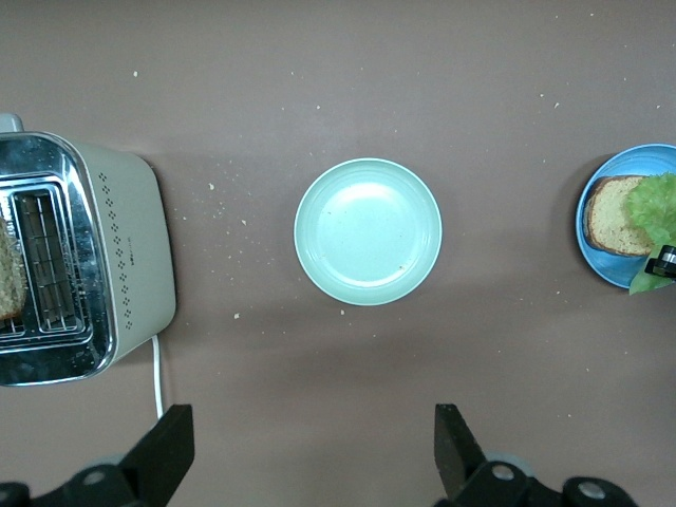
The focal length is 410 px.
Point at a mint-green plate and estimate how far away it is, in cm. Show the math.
Position in the image: (367, 232)
Edges: (294, 231), (442, 231)
Size in the image = 442 - 294 = 148 px
True size ≈ 19.9 cm
Distance from the camera = focal length · true size / size in the image = 410 · 19.9 / 148 = 55.1 cm
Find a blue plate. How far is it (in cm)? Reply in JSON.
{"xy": [592, 251], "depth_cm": 56.7}
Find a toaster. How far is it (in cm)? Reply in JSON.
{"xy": [127, 265], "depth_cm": 43.6}
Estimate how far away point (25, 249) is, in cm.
39.7
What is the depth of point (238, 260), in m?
0.575
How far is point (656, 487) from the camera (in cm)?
62.4
